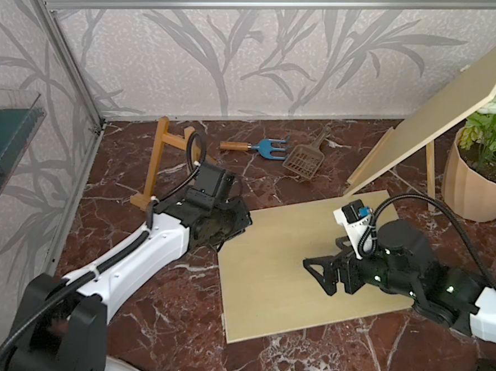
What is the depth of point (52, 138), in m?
1.049
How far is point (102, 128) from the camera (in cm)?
123.6
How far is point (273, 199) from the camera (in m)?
1.052
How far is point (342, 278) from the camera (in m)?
0.685
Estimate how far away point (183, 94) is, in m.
1.208
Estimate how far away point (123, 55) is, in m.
1.096
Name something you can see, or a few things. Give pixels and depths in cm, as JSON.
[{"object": "beige ribbed flower pot", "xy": [480, 183], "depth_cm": 86.9}, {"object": "blue garden fork", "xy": [266, 147], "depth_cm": 116.0}]
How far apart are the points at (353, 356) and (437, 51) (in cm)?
79.0
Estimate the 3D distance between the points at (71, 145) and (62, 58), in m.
0.238
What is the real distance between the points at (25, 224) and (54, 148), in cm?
21.5
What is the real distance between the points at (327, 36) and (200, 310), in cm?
73.0
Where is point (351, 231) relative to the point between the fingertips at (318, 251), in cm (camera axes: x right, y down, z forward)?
4.7, -5.4, -8.0
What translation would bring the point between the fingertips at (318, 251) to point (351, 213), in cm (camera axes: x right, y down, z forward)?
4.5, -8.6, -9.6
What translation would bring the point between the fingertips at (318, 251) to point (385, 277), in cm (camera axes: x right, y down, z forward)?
9.5, 1.3, -11.9
